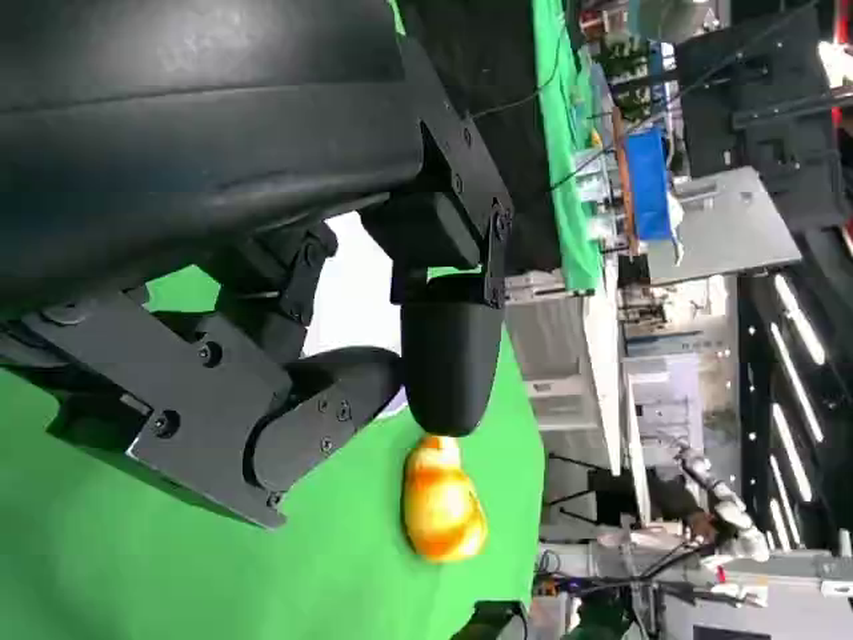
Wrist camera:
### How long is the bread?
close to 9.0 centimeters

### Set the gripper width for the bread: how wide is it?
Around 5.9 centimeters, I'd say.

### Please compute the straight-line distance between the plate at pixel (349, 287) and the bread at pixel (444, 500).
approx 17.0 centimeters

